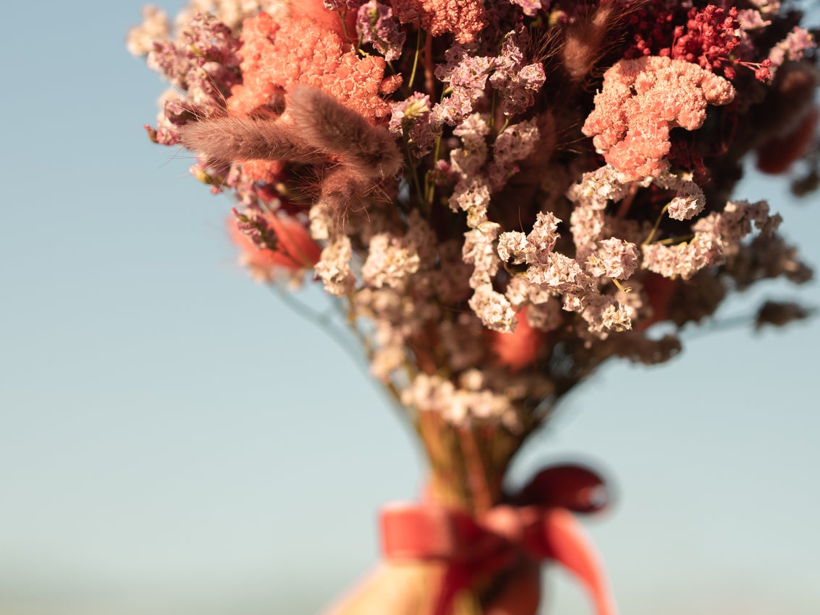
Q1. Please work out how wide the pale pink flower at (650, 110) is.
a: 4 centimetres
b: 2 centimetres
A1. a

